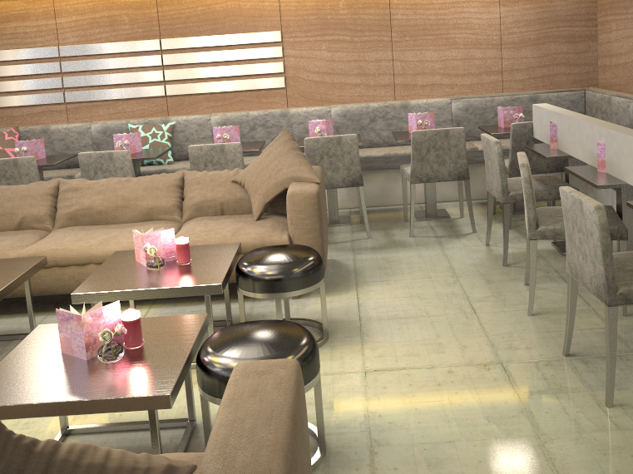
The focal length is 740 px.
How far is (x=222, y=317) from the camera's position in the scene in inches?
158

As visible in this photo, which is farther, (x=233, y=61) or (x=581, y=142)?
(x=233, y=61)

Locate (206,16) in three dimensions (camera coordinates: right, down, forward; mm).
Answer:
(-969, -1935, 6315)

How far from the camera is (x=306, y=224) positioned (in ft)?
13.3

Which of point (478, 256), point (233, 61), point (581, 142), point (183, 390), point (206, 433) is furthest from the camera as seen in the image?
point (233, 61)

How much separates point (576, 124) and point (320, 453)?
97.6 inches

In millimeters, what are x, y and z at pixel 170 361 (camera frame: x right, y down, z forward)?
(-478, 404, 2503)

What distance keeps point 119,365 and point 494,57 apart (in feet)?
16.0

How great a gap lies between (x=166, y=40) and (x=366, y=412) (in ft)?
14.6

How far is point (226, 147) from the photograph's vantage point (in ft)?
16.8

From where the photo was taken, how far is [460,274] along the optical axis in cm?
439

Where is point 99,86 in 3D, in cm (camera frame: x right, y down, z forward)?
(-194, -134, 650)

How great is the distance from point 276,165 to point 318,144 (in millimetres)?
855

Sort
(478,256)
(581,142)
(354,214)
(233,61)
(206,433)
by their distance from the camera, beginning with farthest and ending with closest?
(233,61), (354,214), (478,256), (581,142), (206,433)

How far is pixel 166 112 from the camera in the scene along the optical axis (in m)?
6.55

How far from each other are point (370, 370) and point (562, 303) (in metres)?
1.19

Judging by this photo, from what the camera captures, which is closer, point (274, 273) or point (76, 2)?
point (274, 273)

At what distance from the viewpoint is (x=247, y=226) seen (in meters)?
4.22

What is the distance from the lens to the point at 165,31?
20.9ft

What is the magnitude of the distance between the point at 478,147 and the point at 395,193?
794mm

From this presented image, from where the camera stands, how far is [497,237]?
5069 mm

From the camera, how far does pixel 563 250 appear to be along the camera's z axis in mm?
4599
